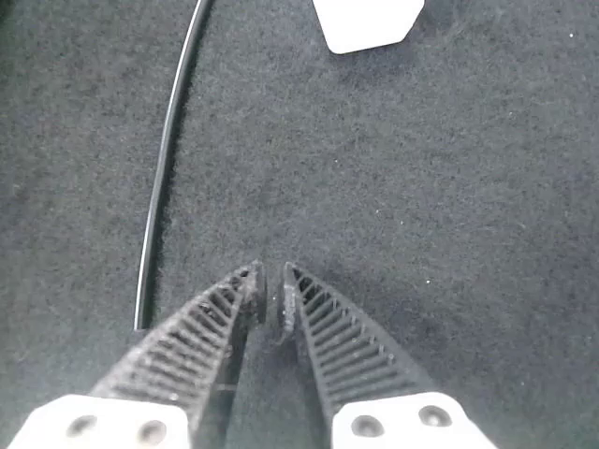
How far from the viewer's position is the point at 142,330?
0.145m

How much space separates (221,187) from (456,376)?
10.6 cm

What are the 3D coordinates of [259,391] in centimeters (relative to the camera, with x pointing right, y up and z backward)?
(-1.2, -5.9, -14.5)

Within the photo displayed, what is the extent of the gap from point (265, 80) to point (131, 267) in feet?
0.272

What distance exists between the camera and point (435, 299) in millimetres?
151

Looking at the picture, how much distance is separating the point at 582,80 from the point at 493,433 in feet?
0.441

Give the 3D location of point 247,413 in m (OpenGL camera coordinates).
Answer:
(-0.016, -0.067, -0.145)

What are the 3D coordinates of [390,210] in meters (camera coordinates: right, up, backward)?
(0.035, 0.003, -0.154)

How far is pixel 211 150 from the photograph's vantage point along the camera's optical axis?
15.5cm

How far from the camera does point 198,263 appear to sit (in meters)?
0.150

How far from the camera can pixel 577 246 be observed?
15.5 centimetres

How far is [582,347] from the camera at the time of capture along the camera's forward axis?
15.1 centimetres

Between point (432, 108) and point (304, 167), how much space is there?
53 millimetres

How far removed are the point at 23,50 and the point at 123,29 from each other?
3.7 centimetres

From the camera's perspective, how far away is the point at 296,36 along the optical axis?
16.1cm

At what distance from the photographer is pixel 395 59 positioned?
0.528 ft

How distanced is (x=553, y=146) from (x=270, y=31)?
0.114 m

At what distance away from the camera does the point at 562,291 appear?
0.501ft
